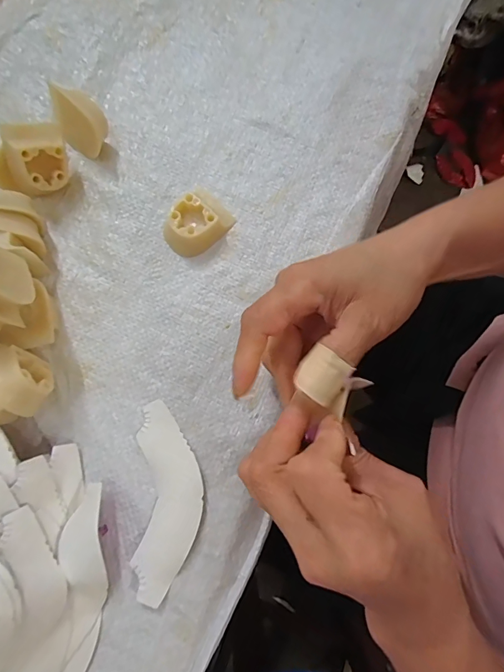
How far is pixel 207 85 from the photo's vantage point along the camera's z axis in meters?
0.313

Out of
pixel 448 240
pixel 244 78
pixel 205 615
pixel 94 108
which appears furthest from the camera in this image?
pixel 244 78

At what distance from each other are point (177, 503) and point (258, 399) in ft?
0.270

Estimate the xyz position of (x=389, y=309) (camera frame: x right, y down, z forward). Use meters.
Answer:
(0.069, -0.013, 0.203)

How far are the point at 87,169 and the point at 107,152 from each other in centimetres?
2.1

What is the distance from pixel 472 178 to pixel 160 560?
1182 mm

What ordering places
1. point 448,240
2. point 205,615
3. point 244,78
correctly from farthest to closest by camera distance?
point 244,78, point 205,615, point 448,240

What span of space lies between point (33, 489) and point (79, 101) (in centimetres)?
25.2

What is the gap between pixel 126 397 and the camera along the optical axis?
0.887ft

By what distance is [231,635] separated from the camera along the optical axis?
60.1 centimetres

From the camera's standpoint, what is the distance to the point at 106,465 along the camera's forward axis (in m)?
0.260

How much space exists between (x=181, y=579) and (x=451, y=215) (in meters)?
0.266

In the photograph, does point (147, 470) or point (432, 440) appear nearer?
point (147, 470)

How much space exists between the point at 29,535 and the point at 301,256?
0.797 feet

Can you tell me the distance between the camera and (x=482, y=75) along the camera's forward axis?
1023mm

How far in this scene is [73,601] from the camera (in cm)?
23.4

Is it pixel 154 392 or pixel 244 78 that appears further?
pixel 244 78

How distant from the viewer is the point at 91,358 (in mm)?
275

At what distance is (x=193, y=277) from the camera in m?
0.286

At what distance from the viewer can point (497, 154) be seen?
1036mm

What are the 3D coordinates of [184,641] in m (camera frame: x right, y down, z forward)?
(-0.040, 0.182, 0.239)

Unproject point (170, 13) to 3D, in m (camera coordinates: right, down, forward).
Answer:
(-0.066, -0.258, 0.323)

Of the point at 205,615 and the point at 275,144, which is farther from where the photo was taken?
the point at 275,144
